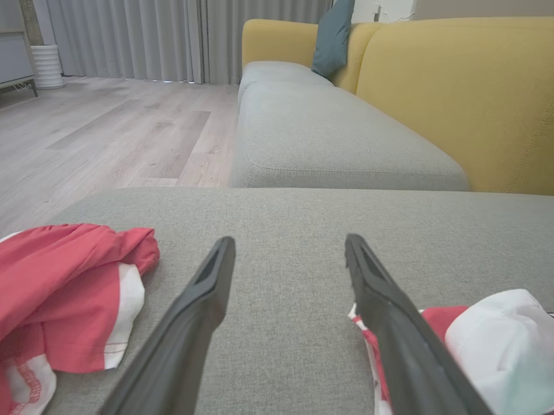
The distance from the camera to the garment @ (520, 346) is 142 millimetres.
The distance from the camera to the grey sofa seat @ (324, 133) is 716 millimetres.
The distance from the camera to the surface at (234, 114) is 2303 millimetres.
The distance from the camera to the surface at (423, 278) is 264 millimetres.
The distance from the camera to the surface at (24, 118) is 1875 millimetres.
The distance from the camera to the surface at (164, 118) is 2064 millimetres.
